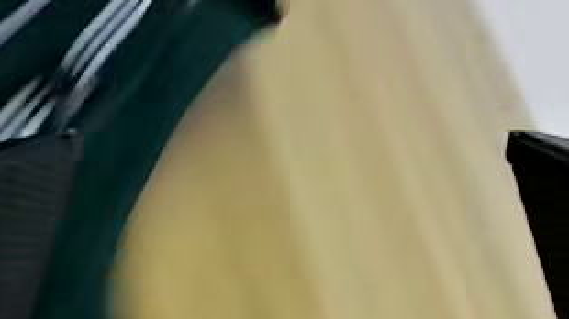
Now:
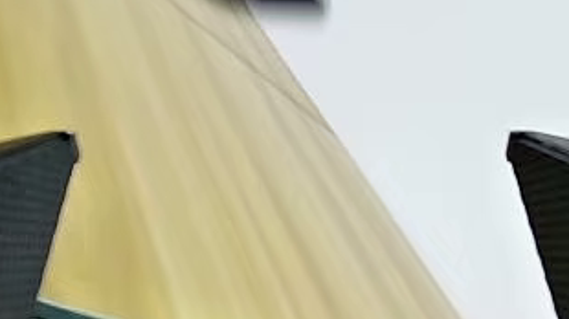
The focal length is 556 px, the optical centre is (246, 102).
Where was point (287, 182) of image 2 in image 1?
out of view
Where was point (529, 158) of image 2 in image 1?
on the gripper
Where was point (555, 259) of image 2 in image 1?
on the gripper
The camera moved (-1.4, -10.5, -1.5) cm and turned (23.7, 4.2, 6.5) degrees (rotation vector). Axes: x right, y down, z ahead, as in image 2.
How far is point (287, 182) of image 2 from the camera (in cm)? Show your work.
Same point in image 1: out of view, so can't triangulate
Estimated depth ~ 58.2 cm
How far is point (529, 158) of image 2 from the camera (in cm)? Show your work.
Same point in image 1: it moves with the camera, so can't triangulate
Estimated depth ~ 9.1 cm
